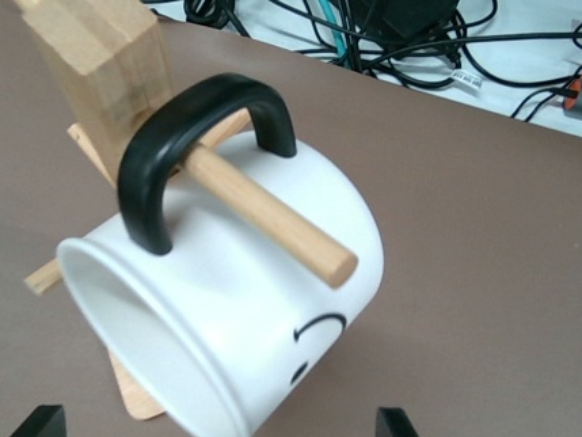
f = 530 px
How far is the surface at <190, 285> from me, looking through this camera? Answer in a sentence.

The surface at <190, 285> sits about 0.148 m away.

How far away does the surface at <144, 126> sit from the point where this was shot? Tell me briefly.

0.140 m from the camera.

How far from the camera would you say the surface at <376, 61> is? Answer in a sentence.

I'd estimate 0.546 m.

